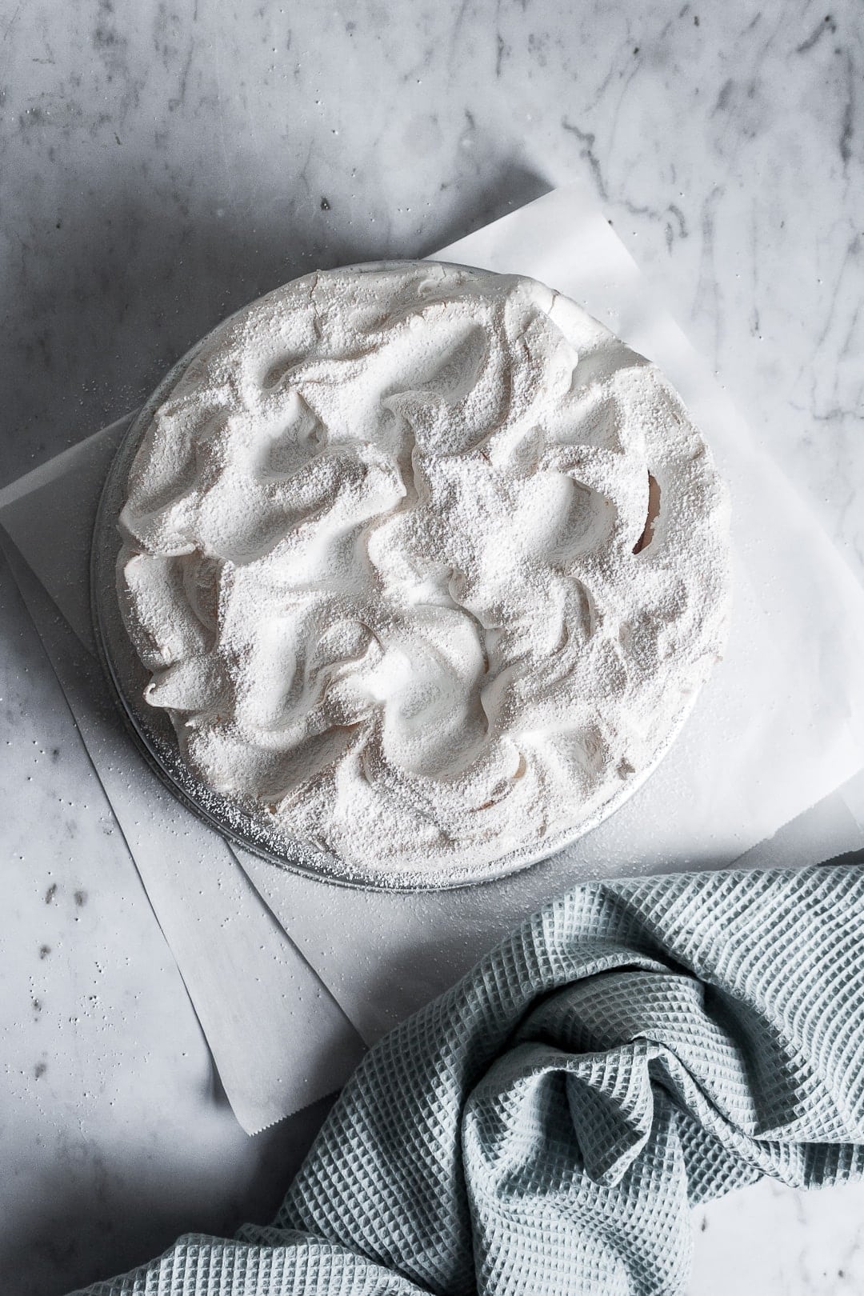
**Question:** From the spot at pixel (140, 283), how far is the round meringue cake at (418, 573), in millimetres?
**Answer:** 225 millimetres

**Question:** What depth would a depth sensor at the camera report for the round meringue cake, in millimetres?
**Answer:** 638 millimetres

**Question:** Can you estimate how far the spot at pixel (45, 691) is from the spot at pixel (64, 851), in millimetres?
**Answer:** 74 millimetres

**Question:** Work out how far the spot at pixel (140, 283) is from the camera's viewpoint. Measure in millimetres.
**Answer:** 755 millimetres

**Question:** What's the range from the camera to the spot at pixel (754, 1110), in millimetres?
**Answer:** 694 millimetres

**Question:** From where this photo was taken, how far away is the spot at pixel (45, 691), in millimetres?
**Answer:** 740 millimetres

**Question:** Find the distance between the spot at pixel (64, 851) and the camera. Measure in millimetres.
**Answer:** 741 millimetres

